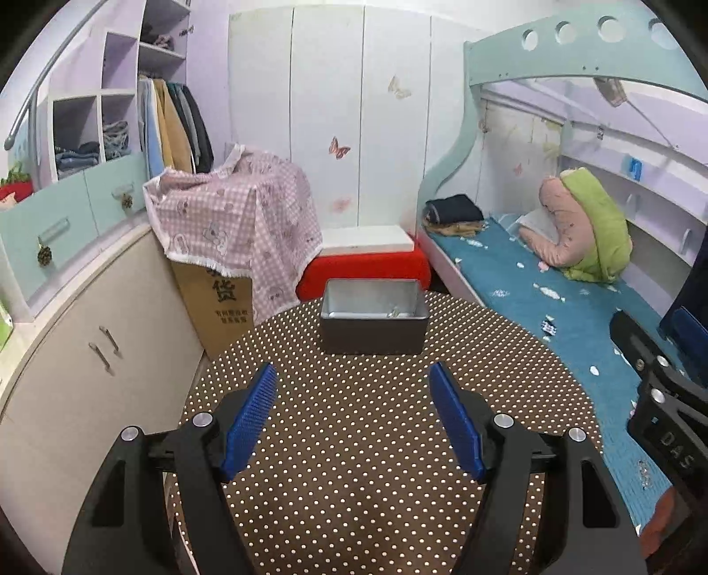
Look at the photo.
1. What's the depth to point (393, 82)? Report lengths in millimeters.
1212 millimeters
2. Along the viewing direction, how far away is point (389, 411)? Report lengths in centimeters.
31 centimeters
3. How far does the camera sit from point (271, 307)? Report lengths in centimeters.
97 centimeters
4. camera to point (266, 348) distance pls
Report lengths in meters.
0.40 meters
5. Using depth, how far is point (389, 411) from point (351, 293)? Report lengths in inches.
8 inches
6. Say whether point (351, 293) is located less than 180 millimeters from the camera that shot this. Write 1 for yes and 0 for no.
0
